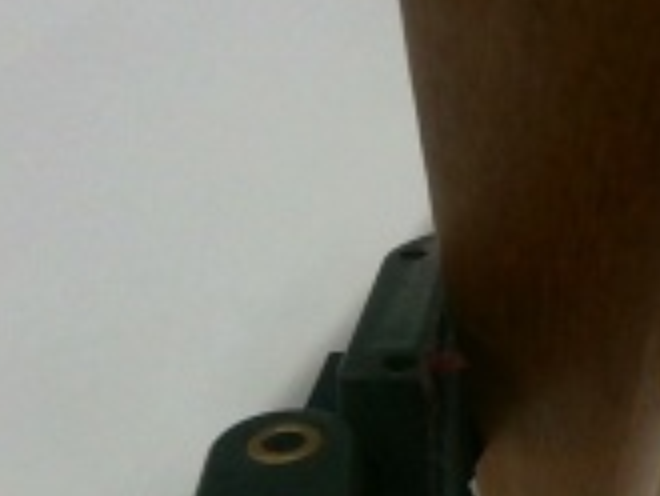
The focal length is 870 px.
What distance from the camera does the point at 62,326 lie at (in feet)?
0.650

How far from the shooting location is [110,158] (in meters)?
0.227

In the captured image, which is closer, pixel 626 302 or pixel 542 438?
pixel 626 302

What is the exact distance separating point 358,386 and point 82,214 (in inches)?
6.07

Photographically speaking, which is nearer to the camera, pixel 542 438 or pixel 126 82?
pixel 542 438

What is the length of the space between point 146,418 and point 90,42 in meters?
0.122

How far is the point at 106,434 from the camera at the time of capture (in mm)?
180

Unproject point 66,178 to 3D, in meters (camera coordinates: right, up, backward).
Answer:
(-0.061, 0.016, -0.226)

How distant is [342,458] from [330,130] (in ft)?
0.511

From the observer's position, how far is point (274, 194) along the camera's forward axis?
0.209 m

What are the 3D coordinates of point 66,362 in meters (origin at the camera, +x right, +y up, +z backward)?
(-0.052, -0.024, -0.192)

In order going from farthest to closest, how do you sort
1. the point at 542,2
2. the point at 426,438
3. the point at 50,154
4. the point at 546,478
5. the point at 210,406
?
the point at 50,154, the point at 210,406, the point at 546,478, the point at 426,438, the point at 542,2

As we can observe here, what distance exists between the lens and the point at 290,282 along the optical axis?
193mm

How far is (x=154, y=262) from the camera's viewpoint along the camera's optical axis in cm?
20.4

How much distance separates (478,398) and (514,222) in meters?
0.030

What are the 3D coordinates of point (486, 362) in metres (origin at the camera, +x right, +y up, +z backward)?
(0.016, -0.012, -0.086)

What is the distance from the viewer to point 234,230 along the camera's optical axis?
205 millimetres

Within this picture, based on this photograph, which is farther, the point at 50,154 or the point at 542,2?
the point at 50,154

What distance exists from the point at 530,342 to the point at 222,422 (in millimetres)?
106

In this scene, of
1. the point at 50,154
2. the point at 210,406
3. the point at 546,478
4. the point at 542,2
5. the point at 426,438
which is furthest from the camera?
the point at 50,154

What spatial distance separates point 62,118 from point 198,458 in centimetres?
10.8

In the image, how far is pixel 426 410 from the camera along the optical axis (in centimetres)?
7.5

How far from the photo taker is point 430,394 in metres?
0.076
